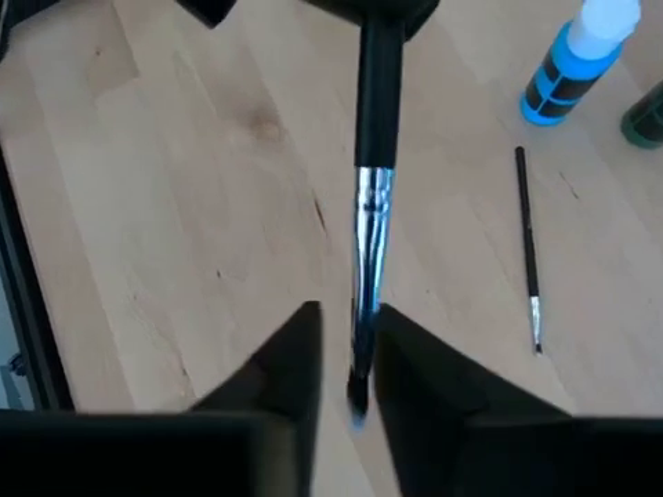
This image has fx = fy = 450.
the thin dark brush near <377, 112> distance from viewpoint	3.2 inches
est. distance the thin dark brush near <377, 112> to the blue bottle near <579, 62>	8.9 inches
depth at point <641, 120>	11.6 inches
the blue bottle near <579, 62> depth (from camera)	9.9 inches
measured distance point <612, 256> to point <90, 316>	14.9 inches
